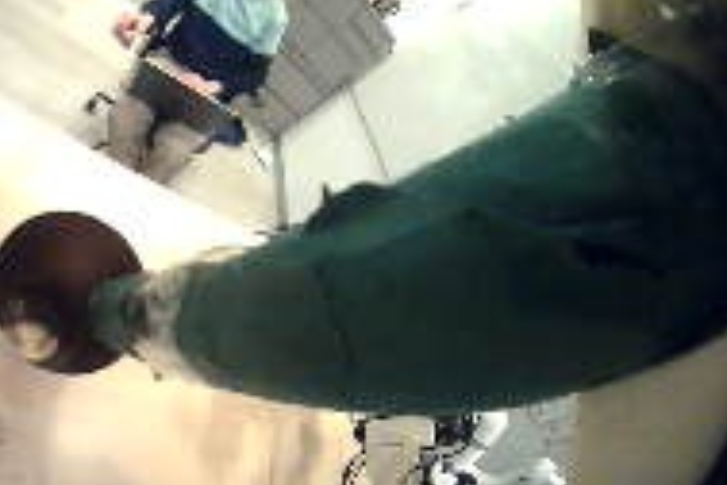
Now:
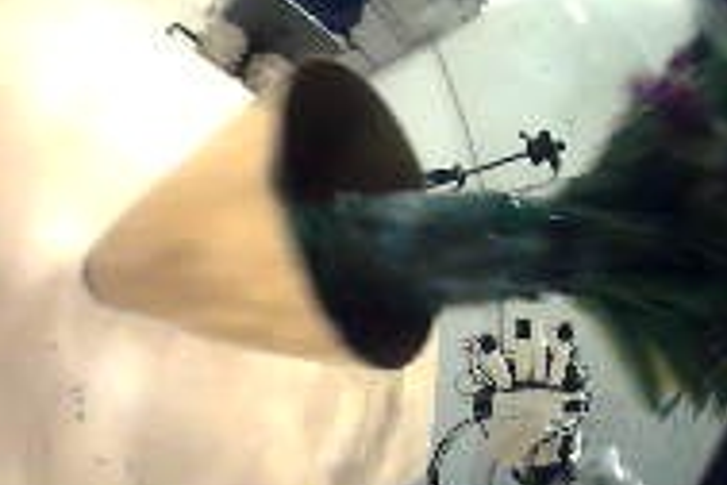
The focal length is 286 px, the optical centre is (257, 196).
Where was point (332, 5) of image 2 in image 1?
[236, 70]
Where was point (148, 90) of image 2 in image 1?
[39, 184]
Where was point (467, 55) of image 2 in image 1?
[380, 94]
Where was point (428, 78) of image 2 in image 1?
[345, 121]
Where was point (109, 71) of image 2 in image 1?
[8, 172]
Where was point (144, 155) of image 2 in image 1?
hidden
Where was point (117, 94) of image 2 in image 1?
[14, 191]
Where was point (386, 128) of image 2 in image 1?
[113, 239]
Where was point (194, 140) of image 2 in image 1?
hidden
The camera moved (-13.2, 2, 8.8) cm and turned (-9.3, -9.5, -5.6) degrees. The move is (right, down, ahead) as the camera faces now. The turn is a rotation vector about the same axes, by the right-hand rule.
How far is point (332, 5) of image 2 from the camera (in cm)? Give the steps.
Match in image 1: (236, 70)
Lens distortion: too large to triangulate
Depth by eye ≈ 93.6 cm
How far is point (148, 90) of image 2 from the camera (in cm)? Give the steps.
Match in image 1: (39, 184)
Lens distortion: too large to triangulate
Depth by eye ≈ 34.3 cm
